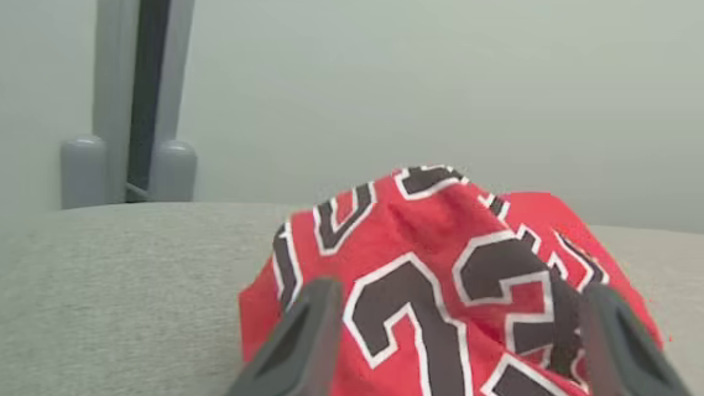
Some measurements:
camera range to the jersey at (448, 385) (centimetres): 17.3
the point at (209, 187) observed depth (centimetres): 68.4
closer to viewer the point at (465, 254) vs the point at (36, 111): point at (465, 254)
